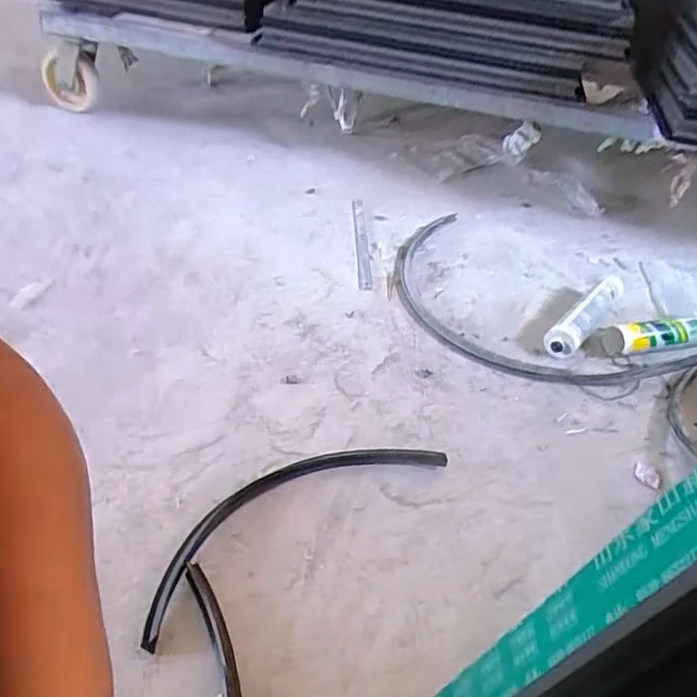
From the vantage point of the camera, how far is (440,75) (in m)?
1.342

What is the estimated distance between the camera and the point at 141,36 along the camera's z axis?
1548 mm

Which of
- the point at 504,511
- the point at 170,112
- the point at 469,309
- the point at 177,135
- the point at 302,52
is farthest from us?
the point at 170,112

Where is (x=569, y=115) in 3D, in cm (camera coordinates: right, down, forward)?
(45.5, -47.8, 131.1)

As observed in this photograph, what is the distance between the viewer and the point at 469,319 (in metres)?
1.032

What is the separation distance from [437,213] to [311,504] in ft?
2.707

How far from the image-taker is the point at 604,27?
3.752 ft

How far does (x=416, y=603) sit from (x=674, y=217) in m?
1.336

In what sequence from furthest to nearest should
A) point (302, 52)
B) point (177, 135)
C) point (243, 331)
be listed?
point (177, 135), point (302, 52), point (243, 331)

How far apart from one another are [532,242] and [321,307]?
20.41 inches

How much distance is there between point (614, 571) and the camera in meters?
0.213

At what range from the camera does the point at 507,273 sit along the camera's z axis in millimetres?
1173

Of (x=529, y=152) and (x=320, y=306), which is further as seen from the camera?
(x=529, y=152)

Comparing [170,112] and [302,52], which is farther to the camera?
[170,112]

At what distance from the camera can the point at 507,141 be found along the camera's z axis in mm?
1417

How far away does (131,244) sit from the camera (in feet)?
3.638

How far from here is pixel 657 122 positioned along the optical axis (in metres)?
1.293

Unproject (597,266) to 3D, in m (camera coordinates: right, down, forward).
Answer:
(0.480, -0.156, 1.216)

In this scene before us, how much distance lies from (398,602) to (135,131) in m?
1.369

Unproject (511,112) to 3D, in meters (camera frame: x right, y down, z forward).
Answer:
(0.337, -0.489, 1.320)

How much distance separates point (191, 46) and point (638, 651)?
5.217 feet

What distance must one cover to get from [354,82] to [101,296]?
2.595 feet
